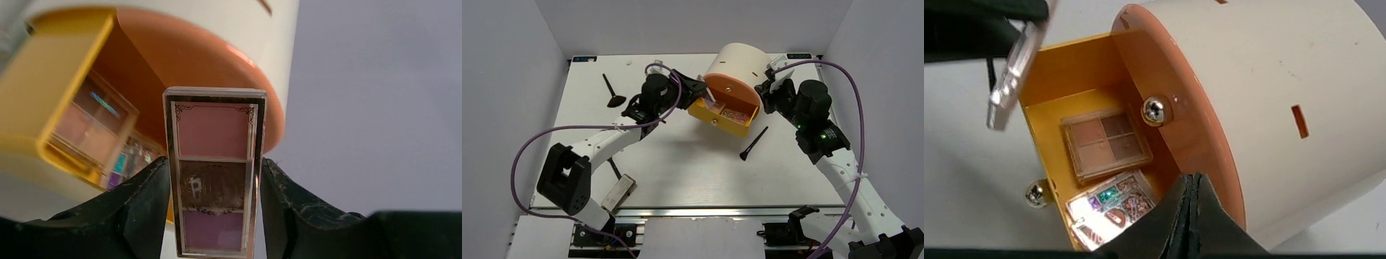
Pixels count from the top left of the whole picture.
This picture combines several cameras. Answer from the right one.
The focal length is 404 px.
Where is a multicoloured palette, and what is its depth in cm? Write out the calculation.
Pixel: (1110, 201)
Edge pixels: (1071, 229), (1150, 190)
Size in pixels = sqrt((1150 - 1071)**2 + (229 - 190)**2) = 88 px
Physical size ~ 7.3 cm
Depth = focal length * physical size / size in pixels = 404 * 7.3 / 88 = 33.5 cm
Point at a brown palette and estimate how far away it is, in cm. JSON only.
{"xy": [1102, 142], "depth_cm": 36.7}
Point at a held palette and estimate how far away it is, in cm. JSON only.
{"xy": [1026, 46], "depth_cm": 23.3}
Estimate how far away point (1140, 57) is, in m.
0.30
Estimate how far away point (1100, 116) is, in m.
0.38
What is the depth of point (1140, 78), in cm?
31.6
